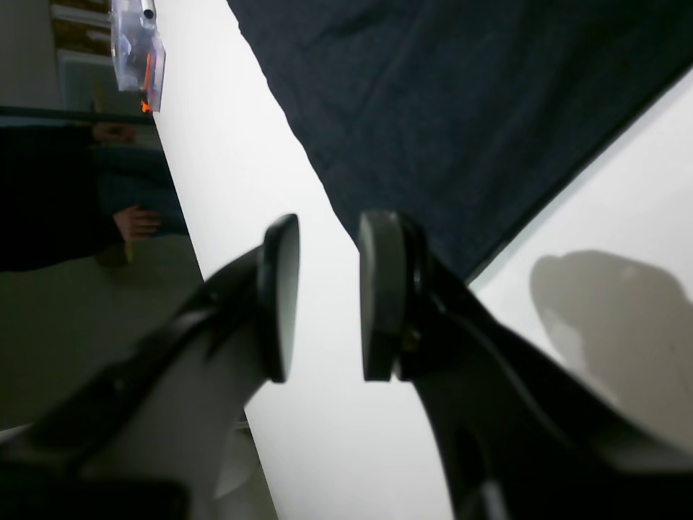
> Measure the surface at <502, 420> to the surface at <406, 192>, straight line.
198 millimetres
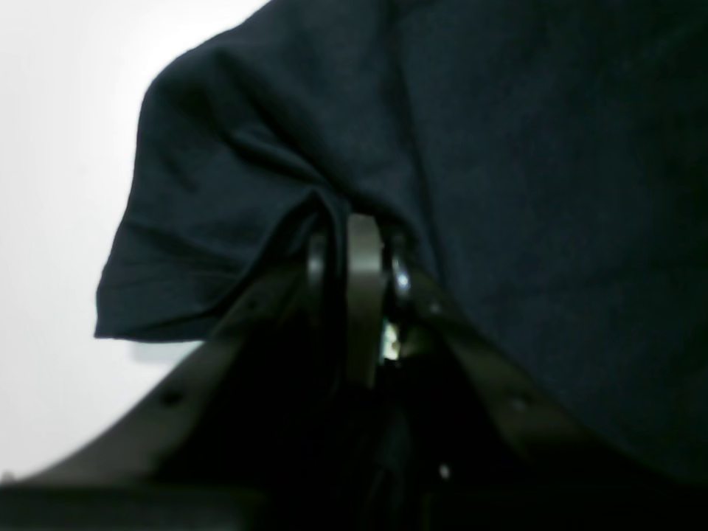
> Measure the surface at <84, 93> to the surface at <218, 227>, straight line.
66 millimetres
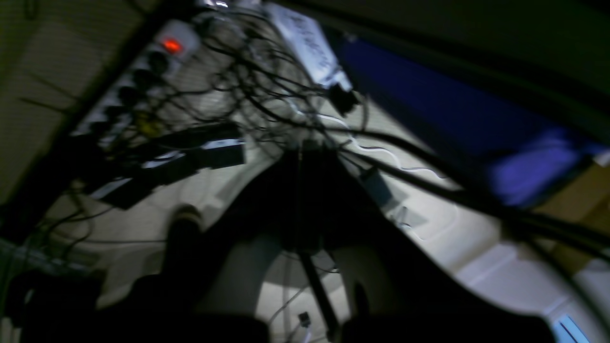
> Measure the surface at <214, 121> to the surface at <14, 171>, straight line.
434 millimetres
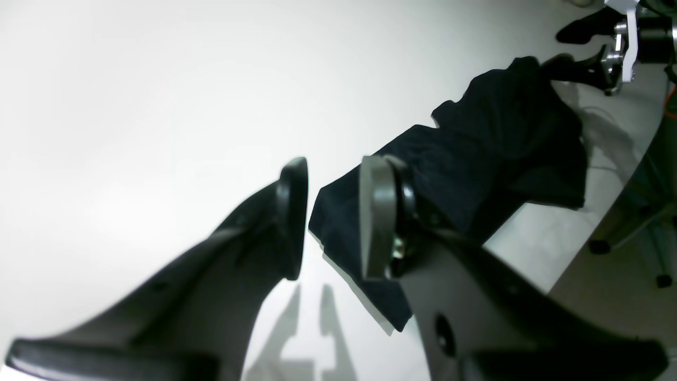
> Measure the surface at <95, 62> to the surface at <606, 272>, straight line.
1647 millimetres
